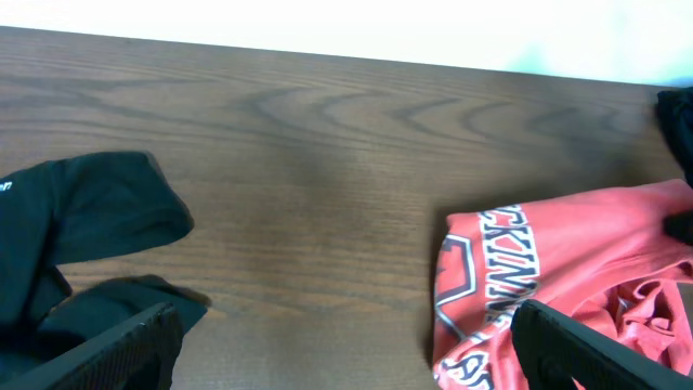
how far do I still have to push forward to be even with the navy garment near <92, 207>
22 cm

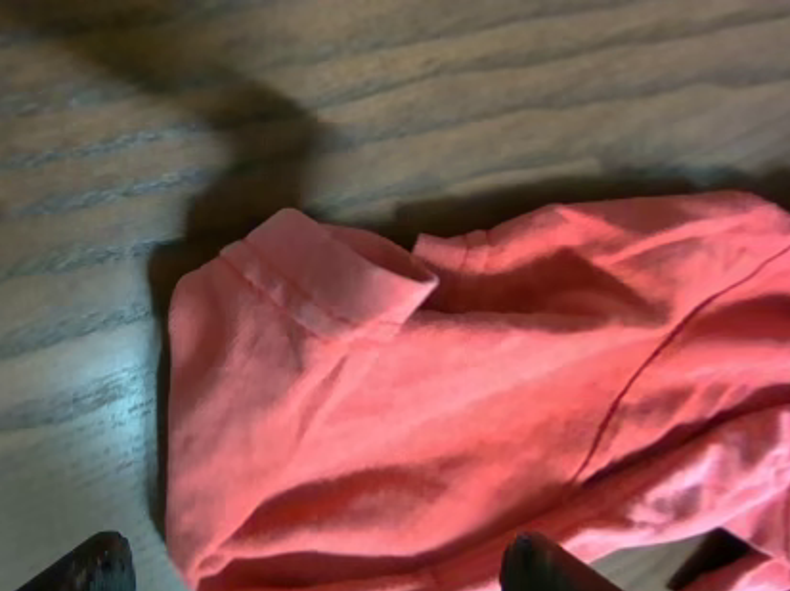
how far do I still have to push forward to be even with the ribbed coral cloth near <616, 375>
11 cm

